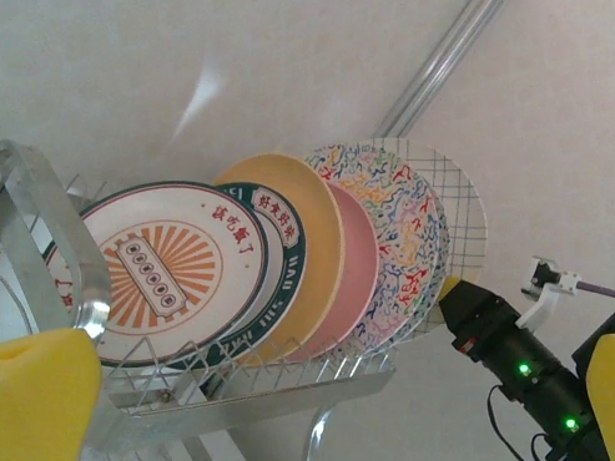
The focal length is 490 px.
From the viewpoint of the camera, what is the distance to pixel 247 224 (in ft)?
1.398

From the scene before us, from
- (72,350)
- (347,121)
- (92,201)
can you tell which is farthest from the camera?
(347,121)

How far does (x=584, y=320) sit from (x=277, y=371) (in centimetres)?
44.3

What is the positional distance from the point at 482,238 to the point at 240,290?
294 millimetres

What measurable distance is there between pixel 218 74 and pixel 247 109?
0.069m

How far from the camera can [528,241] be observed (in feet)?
2.247

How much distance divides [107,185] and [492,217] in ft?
1.727

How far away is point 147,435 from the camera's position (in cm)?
30.0

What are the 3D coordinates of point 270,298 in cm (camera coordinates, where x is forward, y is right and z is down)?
(41.4, -3.1, 5.6)

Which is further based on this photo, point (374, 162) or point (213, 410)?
point (374, 162)

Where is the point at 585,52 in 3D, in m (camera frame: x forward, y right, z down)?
(0.663, 0.401, -0.256)

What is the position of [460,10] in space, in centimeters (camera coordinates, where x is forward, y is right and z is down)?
(74.9, 24.6, -35.3)

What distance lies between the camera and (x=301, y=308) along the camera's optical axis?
1.364 feet

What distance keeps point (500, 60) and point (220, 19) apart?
46.4 cm

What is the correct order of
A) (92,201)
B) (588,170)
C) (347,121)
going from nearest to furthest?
(92,201)
(588,170)
(347,121)

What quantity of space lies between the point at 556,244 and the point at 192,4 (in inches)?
21.81

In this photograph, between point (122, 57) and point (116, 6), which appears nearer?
point (116, 6)

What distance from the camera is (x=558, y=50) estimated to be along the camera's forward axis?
687mm

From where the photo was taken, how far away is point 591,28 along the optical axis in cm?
66.1

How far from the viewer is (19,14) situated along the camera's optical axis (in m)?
0.393

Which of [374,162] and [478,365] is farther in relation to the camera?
[478,365]

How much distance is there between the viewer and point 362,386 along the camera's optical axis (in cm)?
49.8

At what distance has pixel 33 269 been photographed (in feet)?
1.159
